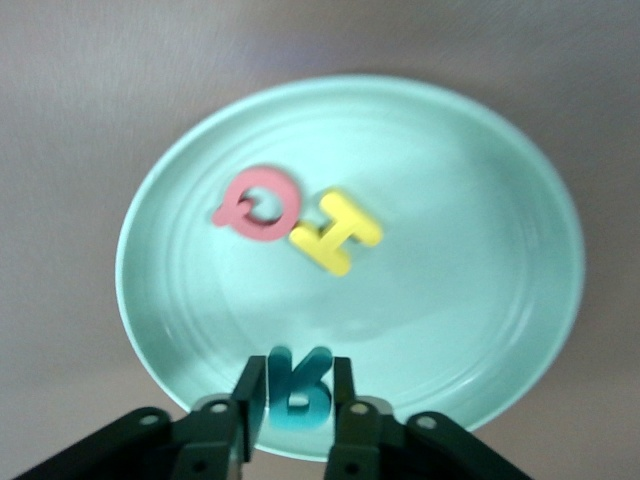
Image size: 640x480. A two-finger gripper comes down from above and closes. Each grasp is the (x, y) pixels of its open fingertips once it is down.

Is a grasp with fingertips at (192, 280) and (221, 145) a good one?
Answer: No

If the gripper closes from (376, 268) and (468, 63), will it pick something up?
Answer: Yes

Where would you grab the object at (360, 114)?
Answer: [[312, 275], [399, 216]]

